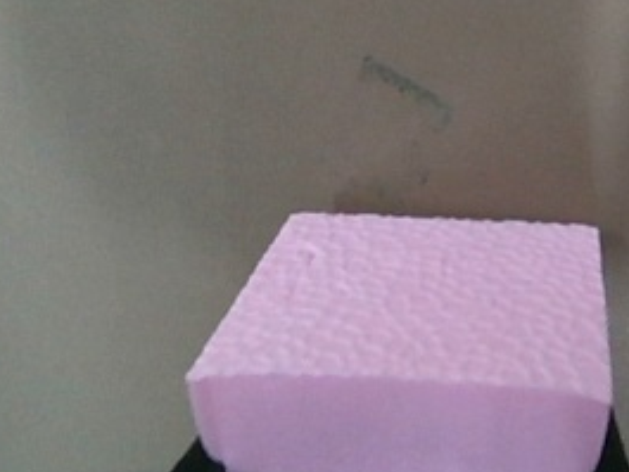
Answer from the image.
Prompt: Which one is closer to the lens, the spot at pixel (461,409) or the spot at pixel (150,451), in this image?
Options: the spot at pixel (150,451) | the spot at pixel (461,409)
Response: the spot at pixel (461,409)

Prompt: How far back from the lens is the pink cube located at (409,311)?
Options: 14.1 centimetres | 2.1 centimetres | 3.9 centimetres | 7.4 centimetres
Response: 14.1 centimetres

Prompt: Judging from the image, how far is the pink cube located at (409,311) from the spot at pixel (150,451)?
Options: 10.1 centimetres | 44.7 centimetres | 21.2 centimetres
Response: 10.1 centimetres

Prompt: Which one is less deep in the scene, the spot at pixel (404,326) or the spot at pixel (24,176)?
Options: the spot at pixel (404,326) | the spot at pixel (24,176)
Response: the spot at pixel (404,326)

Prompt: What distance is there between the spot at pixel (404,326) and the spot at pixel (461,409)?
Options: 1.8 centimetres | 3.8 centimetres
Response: 1.8 centimetres

